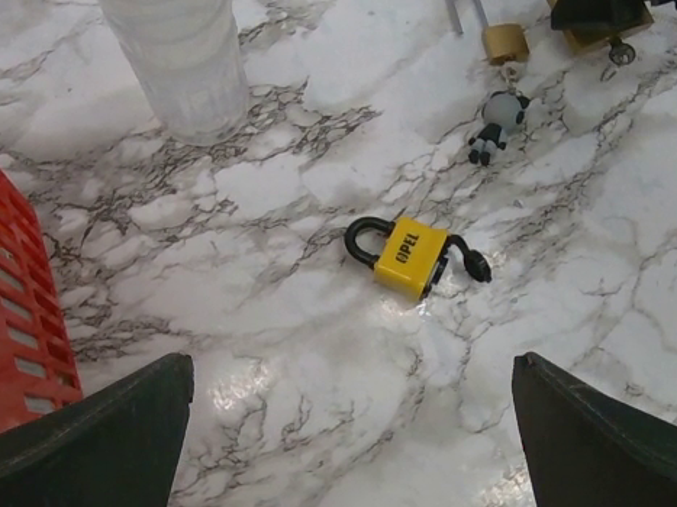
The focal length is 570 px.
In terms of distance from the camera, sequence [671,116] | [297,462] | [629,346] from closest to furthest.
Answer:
1. [297,462]
2. [629,346]
3. [671,116]

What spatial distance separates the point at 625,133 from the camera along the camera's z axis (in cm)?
42.2

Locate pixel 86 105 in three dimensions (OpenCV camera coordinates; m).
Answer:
(-0.171, -0.100, 0.403)

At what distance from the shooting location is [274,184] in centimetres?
39.5

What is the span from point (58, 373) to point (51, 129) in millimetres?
174

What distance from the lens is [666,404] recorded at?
36.7 cm

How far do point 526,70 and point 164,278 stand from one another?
30.4 centimetres

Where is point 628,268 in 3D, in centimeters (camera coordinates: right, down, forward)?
(20.7, 1.1, 39.2)

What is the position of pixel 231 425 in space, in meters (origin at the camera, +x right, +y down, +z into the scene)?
(-0.066, 0.107, 0.351)

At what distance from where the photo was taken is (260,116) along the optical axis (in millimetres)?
408

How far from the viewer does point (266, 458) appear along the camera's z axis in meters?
0.346

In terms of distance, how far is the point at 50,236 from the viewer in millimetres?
377

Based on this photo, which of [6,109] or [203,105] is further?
[6,109]

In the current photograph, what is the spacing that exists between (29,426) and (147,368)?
0.036 m

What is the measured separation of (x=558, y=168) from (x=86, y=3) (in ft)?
1.176

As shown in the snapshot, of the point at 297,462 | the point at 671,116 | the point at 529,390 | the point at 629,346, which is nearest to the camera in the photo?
the point at 529,390

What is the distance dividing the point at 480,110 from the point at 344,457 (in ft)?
0.863

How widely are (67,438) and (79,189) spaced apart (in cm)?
33.0

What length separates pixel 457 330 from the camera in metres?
0.374

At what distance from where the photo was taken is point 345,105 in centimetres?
41.4

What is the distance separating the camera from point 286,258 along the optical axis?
381mm

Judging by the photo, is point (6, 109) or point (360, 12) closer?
point (6, 109)

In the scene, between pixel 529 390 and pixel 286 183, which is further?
pixel 286 183
